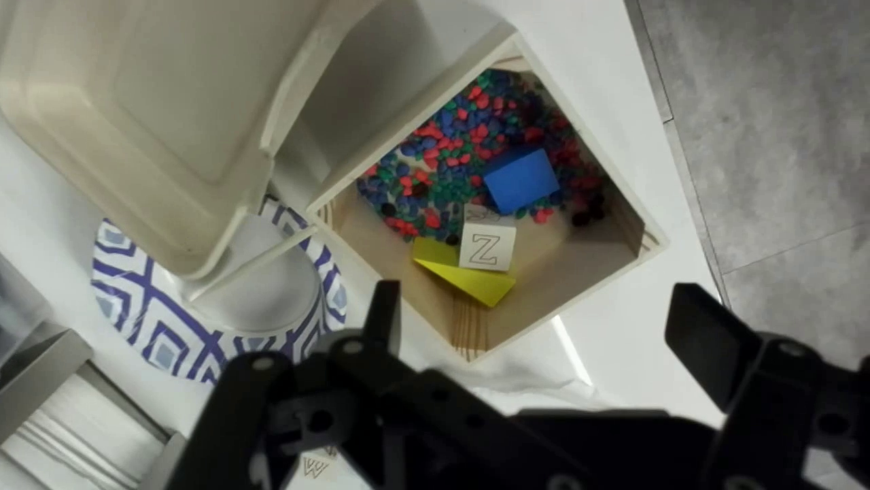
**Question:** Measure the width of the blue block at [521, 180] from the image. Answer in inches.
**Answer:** 1.5in

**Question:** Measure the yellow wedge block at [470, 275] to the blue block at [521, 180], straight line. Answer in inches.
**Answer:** 2.5in

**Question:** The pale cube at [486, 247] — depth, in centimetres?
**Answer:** 28.7cm

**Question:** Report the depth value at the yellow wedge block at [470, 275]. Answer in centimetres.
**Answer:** 29.9cm

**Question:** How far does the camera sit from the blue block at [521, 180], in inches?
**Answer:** 10.9in

